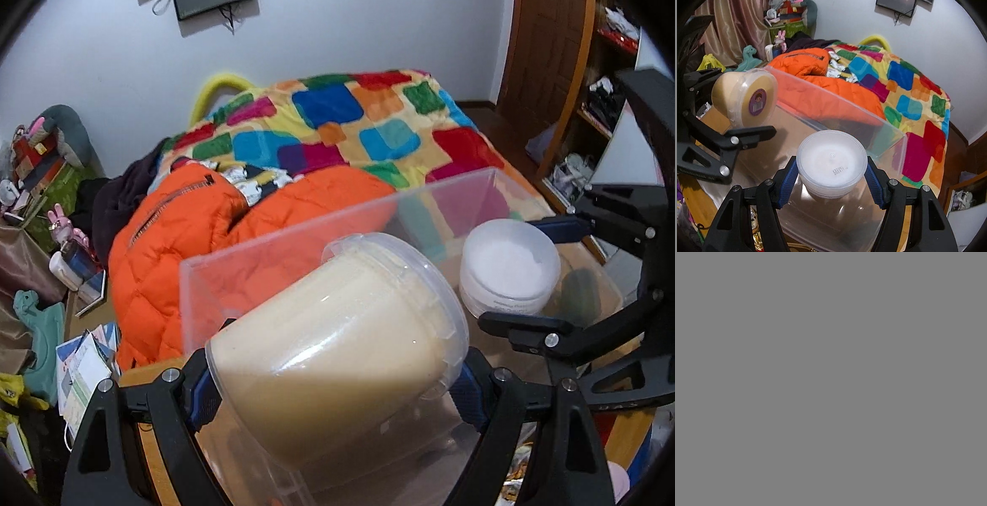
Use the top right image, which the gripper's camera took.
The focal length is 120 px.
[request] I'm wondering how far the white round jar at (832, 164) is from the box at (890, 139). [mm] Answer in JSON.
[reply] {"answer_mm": 106}
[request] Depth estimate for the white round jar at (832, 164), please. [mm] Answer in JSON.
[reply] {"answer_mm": 97}
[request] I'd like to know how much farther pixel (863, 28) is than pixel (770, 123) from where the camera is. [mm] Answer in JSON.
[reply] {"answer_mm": 812}
